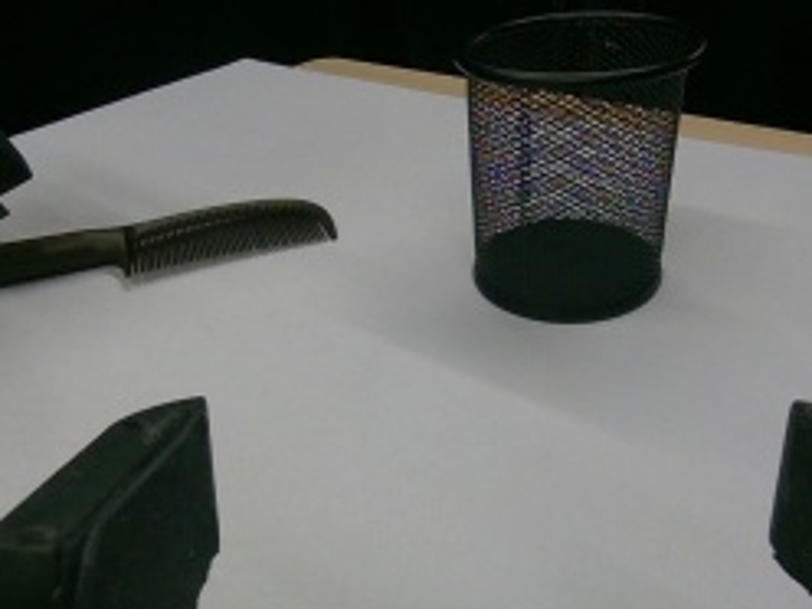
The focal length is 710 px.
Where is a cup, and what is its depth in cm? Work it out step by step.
Location: (577, 165)
Edges: (473, 166), (672, 166)
Size in the image = 672 - 473 = 199 px
True size: about 7.5 cm
Distance = focal length * true size / size in the image = 710 * 7.5 / 199 = 26.8 cm
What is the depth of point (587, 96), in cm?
23.3
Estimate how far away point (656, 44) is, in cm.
27.3
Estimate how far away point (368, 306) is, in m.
0.314
